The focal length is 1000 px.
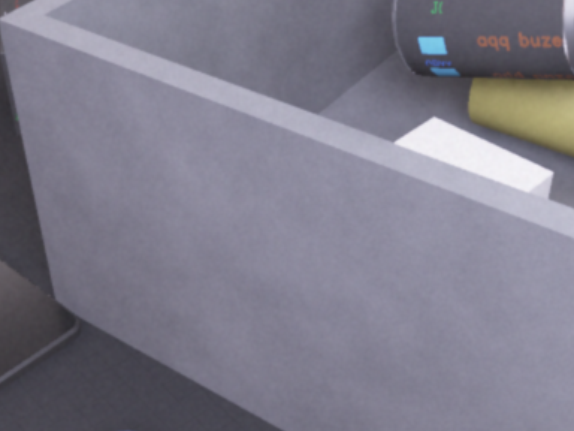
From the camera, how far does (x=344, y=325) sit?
0.40m

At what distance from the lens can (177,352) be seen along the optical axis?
0.49 m

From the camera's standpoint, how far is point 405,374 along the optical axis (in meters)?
0.40

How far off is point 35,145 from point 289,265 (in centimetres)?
14.6

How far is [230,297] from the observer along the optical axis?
438 millimetres

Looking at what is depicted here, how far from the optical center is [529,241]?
32.4 centimetres

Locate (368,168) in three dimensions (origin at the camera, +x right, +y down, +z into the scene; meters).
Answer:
(0.028, -0.016, 0.349)

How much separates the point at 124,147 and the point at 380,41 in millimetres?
336

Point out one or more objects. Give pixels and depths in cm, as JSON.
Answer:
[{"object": "can", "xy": [508, 12], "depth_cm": 54.0}]

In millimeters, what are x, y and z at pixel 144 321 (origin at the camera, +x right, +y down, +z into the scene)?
(-71, 52, 492)

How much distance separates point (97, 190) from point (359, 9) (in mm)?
287

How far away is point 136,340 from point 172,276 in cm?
6.6

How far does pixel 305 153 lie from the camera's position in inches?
14.32

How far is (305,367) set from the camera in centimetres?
43.2

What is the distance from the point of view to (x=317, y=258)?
390mm
